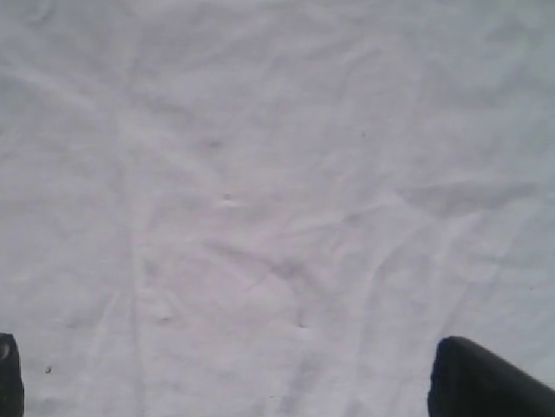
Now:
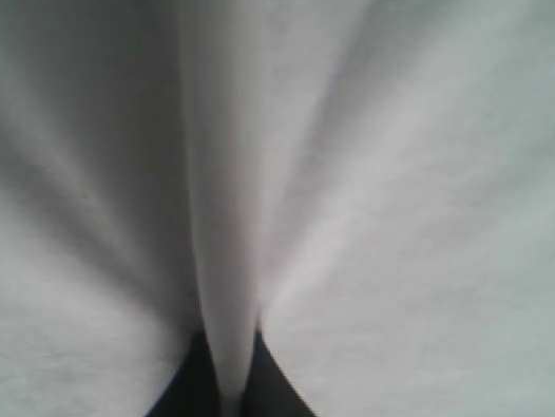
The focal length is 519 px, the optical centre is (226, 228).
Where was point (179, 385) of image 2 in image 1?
on the gripper
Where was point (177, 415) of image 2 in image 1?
on the gripper
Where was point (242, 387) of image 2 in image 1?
on the gripper
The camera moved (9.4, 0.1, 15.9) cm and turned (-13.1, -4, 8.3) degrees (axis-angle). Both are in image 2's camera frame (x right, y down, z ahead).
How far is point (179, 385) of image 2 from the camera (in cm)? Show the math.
Match in image 1: it moves with the camera, so can't triangulate
Estimated depth ≈ 9.1 cm
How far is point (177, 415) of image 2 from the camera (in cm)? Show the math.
Match in image 1: it moves with the camera, so can't triangulate
Estimated depth ≈ 8.2 cm
